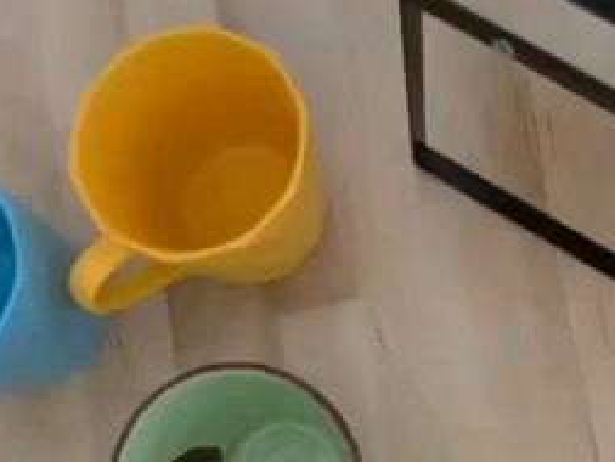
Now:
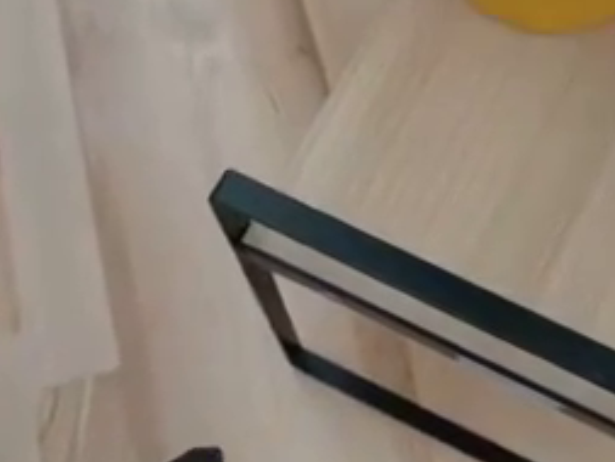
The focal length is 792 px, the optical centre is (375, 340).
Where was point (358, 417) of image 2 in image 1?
[482, 223]
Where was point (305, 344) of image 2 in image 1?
[429, 140]
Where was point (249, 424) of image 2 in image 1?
[368, 224]
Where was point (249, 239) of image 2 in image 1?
out of view
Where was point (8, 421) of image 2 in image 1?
hidden
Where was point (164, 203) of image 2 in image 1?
out of view
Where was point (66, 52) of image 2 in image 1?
out of view
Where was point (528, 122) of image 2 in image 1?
out of view
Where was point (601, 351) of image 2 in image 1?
out of view
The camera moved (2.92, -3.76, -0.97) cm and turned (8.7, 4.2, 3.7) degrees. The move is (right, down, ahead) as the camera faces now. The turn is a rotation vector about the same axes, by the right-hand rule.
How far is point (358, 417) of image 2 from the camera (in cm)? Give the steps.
Same point in image 1: (482, 223)
Lens distortion: small
Without the rotation = (482, 223) rotated by (-8.7, -4.2, -3.7) degrees = (419, 340)
Parallax in y = 340 - 417 = -77 px
Pixels from centre = 340 - 340 = 0 px
Depth = (focal length · move down - pixels from centre · move ahead) / parallax = (792 · (-3.76) - 0 · (-0.97)) / (-77) = (-2977.92 - 0) / (-77) = -2977.92 / (-77) = 38.7 cm
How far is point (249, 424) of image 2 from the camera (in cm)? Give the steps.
Same point in image 1: (368, 224)
Lens distortion: small
Without the rotation = (368, 224) rotated by (-8.7, -4.2, -3.7) degrees = (307, 347)
Parallax in y = 347 - 424 = -77 px
Pixels from centre = 347 - 340 = 7 px
Depth = (focal length · move down - pixels from centre · move ahead) / parallax = (792 · (-3.76) - 7 · (-0.97)) / (-77) = (-2977.92 - (-6.79)) / (-77) = -2971.13 / (-77) = 38.6 cm
